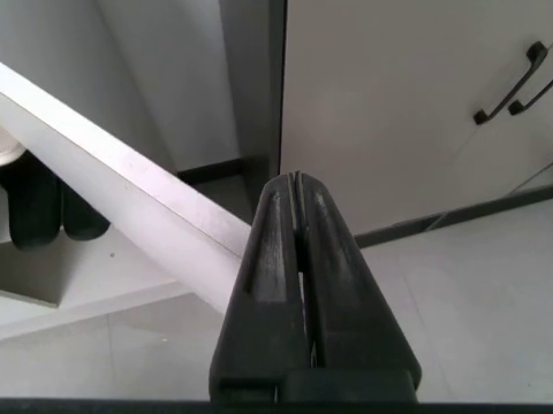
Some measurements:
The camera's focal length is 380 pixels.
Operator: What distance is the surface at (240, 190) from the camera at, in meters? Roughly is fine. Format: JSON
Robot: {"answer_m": 1.06}
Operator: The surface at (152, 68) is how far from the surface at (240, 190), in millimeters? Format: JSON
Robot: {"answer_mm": 459}
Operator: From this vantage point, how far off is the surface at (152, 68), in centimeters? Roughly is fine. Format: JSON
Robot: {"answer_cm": 66}
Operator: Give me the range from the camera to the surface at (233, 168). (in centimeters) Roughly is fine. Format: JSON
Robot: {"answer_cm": 104}
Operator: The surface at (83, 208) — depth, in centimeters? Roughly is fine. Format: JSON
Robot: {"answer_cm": 59}
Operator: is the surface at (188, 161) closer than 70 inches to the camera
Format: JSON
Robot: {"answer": true}
